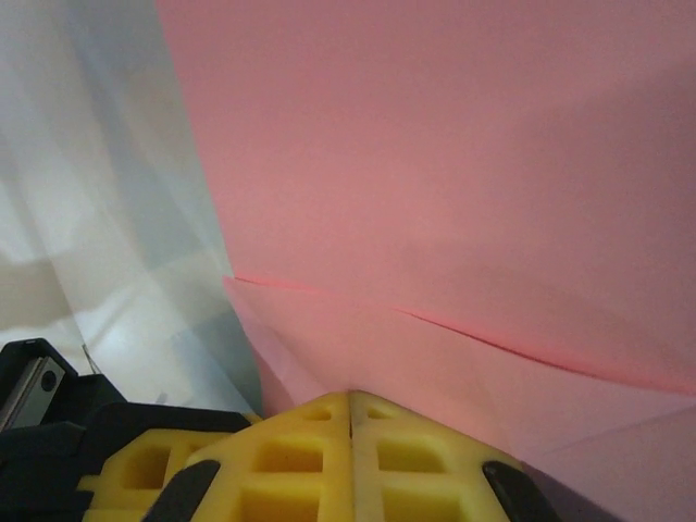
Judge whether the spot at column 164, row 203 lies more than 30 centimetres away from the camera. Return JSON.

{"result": false}

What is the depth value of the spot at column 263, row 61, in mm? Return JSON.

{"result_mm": 77}

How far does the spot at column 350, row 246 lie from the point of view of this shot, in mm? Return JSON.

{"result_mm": 77}

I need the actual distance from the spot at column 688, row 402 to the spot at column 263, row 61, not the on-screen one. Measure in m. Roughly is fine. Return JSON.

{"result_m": 0.08}

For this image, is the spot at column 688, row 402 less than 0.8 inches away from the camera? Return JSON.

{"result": false}

